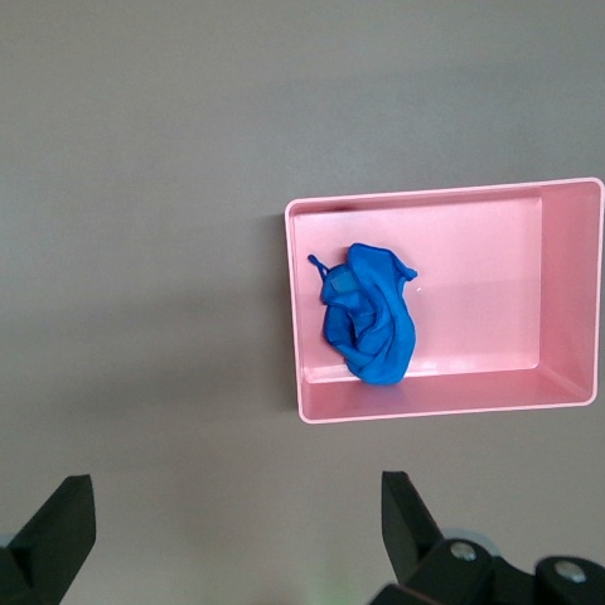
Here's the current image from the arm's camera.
Query: On which side, left or right, of the fingers is the blue cloth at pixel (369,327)?
a. left
b. right
Result: b.
Query: what's the forward distance to the blue cloth from the fingertips along the gripper's axis
a. 8 inches
b. 16 inches
Result: b.
